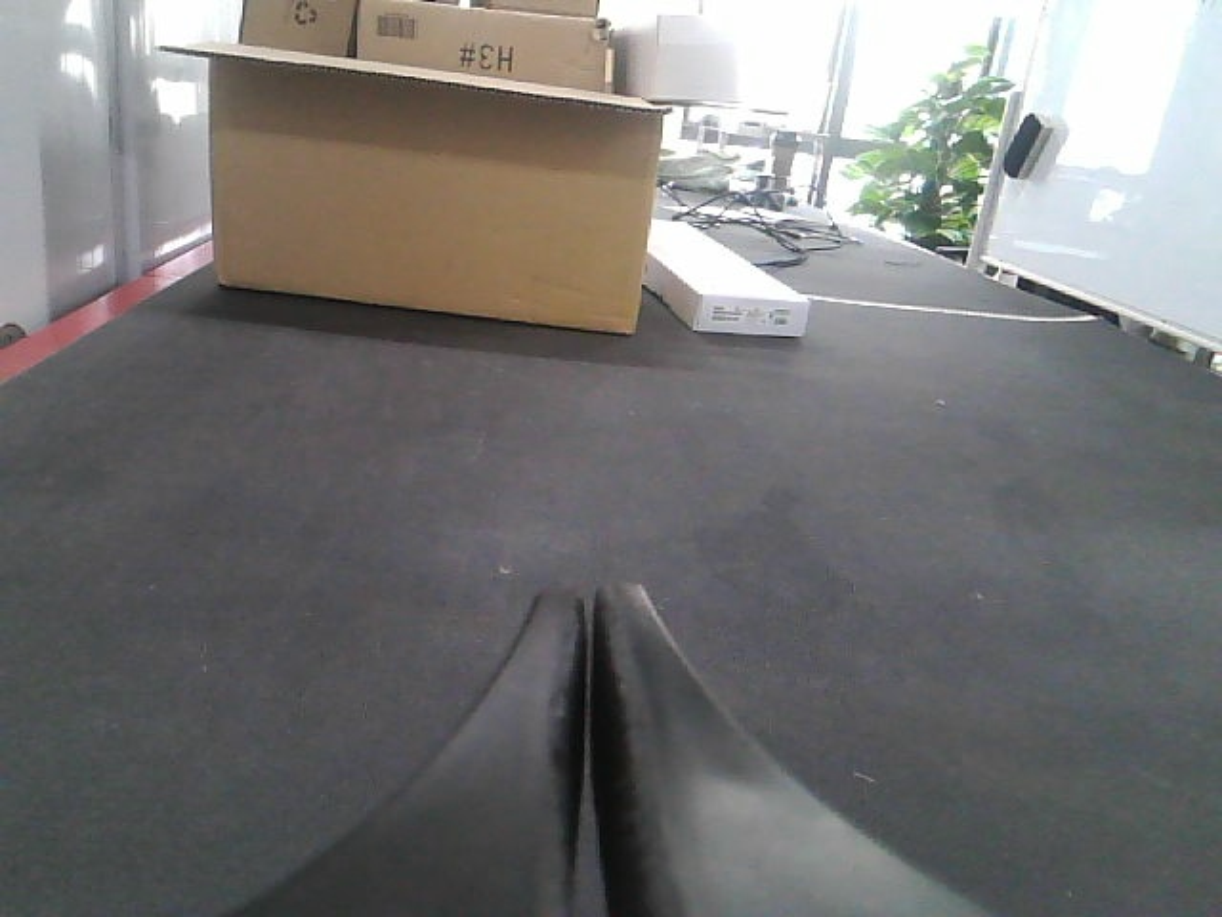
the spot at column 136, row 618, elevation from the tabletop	0.000 m.
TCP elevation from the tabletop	0.182 m.
